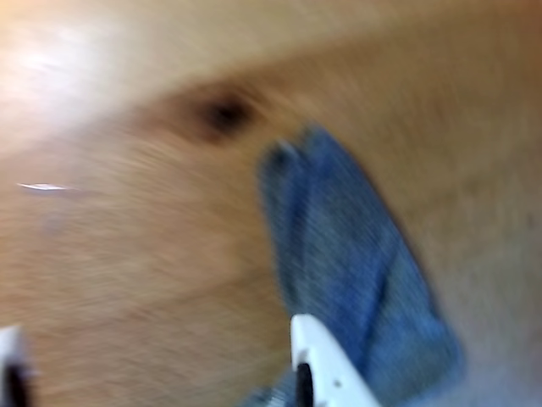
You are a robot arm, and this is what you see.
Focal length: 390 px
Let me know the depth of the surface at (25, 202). 6.7 inches.
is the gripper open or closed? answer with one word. open
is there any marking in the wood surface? yes, there's a dark brown knot in the wood near the top.
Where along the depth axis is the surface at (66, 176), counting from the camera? 6.8 inches.
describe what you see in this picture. a crumpled blue piece of fabric lies on a light brown wooden surface, with white gripper fingers poking in along the bottom edge. the shot is blurry, and there's a bright glare in the upper left.
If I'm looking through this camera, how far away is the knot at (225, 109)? 7.1 inches.
